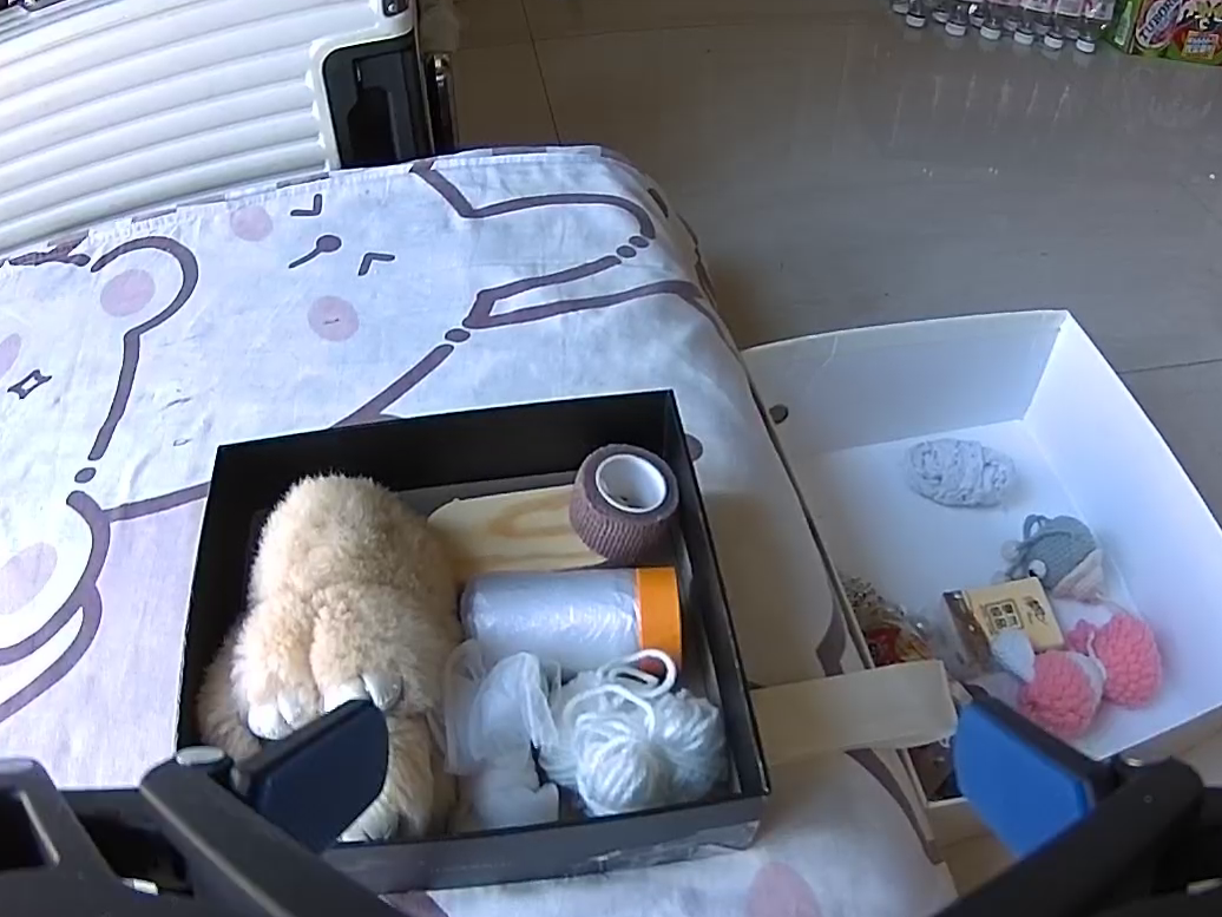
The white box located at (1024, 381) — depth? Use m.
0.652
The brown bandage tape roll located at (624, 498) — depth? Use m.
0.372
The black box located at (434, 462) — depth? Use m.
0.371
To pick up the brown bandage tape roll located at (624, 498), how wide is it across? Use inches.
1.6
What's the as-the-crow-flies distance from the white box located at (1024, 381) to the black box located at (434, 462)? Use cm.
47.6
